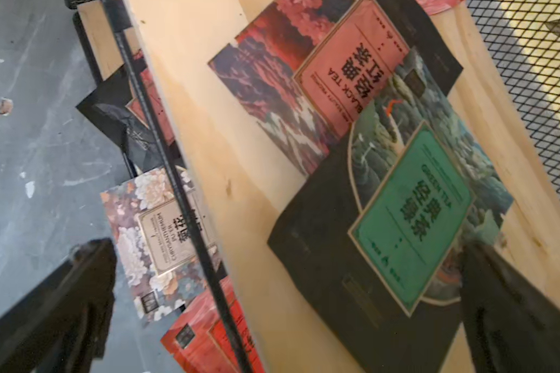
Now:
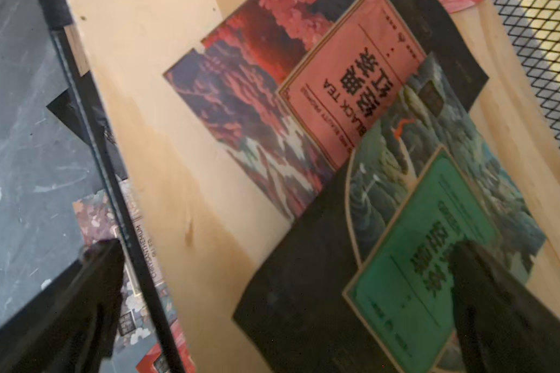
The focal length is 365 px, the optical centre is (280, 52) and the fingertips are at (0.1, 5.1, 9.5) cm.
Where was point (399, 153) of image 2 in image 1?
[390, 126]
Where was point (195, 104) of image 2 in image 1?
[232, 86]
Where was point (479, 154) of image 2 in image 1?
[456, 129]
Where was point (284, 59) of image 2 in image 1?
[297, 52]
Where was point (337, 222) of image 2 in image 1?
[342, 178]
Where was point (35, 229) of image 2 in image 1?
[65, 219]
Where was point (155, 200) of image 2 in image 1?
[201, 161]
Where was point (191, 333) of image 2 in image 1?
[233, 265]
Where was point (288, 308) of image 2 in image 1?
[306, 241]
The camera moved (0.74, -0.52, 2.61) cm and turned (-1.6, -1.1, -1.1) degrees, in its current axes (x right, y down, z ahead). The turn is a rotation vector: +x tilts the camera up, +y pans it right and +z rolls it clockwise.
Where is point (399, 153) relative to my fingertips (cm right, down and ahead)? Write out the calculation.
Match in image 1: (390, 126)
Lens distortion: small
Without the rotation = (390, 126) rotated by (1.6, 1.1, 1.1) degrees = (396, 118)
Parallax in y = 118 - 153 = -35 px
Pixels from centre = 118 - 52 = 66 px
Depth = (focal length × move down - pixels from centre × move ahead) / parallax = (365 × (-0.52) - 66 × 2.61) / (-35) = (-189.8 - 172.26) / (-35) = -362.06 / (-35) = 10.3 cm
Right of the camera ≈ 3.4 cm
Down from the camera ≈ 2.6 cm
Offset = (right, down, depth) - fingertips = (3.4, 2.6, 10.3) - (0.1, 5.1, 9.5) = (3.3, -2.5, 0.8) cm
Between the fingers? no
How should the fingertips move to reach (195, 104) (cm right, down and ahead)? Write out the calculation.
Match in image 1: (232, 86)
Lens distortion: small
Without the rotation = (232, 86) rotated by (1.6, 1.1, 1.1) degrees = (239, 75)
Parallax in x = 239 - 195 = 44 px
Pixels from centre = 239 - 280 = -41 px
Depth = (focal length × move right - pixels from centre × move ahead) / parallax = (365 × 0.74 - (-41) × 2.61) / 44 = (270.1 - (-107.01)) / 44 = 377.11 / 44 = 8.6 cm
Right of the camera = (x - centre x) × depth / focal length = (195 - 280) × 8.6 / 365 = -2.0 cm
Down from the camera = (y - centre y) × depth / focal length = (104 - 52) × 8.6 / 365 = 1.2 cm
Offset = (right, down, depth) - fingertips = (-2.0, 1.2, 8.6) - (0.1, 5.1, 9.5) = (-2.1, -3.9, -0.9) cm
Between the fingers? no
